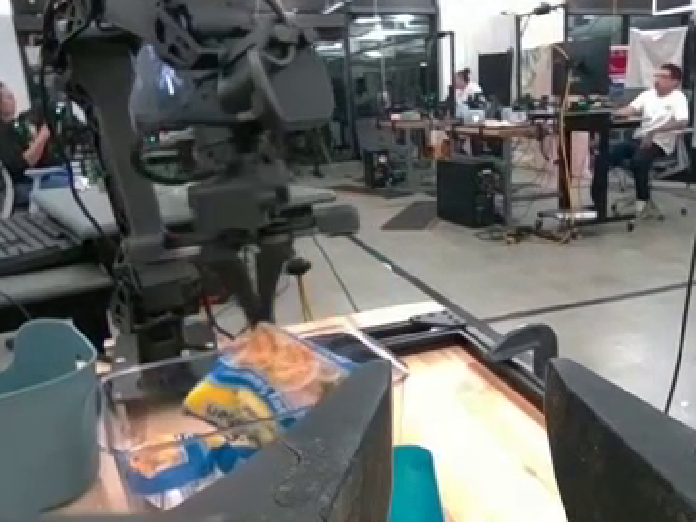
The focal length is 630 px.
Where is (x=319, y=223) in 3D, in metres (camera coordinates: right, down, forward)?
(-0.021, -0.030, 0.502)

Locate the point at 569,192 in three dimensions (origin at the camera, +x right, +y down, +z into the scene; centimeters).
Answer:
(157.3, -48.7, 429.0)

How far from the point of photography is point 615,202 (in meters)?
4.66

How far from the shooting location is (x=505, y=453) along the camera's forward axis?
55.6 cm

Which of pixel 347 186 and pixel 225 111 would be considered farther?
pixel 347 186

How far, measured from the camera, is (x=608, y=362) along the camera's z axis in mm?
2430

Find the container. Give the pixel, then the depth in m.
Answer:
(221, 414), 0.516 m

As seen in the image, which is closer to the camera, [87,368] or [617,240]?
[87,368]

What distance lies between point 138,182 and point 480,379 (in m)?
0.43

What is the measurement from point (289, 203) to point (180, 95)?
122 mm

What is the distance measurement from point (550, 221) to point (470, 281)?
132.8cm

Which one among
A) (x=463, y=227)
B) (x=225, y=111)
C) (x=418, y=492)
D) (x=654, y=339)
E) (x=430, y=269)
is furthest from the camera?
(x=463, y=227)

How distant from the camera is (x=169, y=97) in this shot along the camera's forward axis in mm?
525

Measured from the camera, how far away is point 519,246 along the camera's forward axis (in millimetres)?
4182

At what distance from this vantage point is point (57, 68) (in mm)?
669

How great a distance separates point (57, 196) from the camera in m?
1.36

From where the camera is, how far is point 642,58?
4.60m

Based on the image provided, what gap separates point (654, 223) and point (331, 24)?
10.589ft
